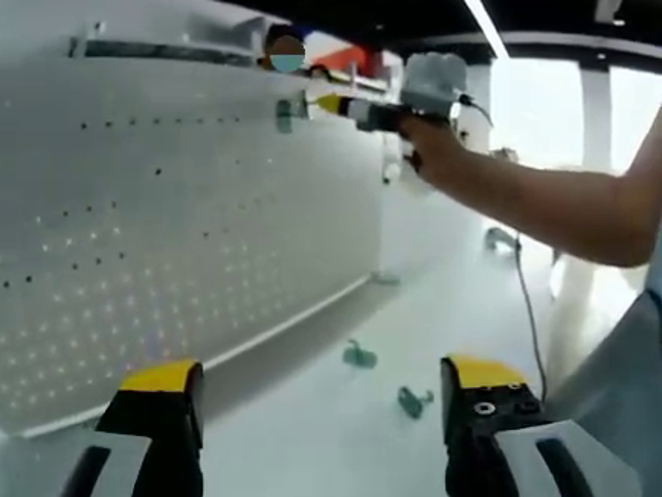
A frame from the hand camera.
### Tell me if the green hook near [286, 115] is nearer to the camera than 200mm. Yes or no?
no

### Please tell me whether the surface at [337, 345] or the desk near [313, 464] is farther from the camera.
The surface at [337, 345] is further away.

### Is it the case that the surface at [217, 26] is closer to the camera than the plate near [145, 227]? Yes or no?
no

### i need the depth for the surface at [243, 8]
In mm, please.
Looks like 2582mm.

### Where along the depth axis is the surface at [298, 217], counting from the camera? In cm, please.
Its depth is about 46.7cm.

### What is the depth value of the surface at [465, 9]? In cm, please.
About 294.9cm.

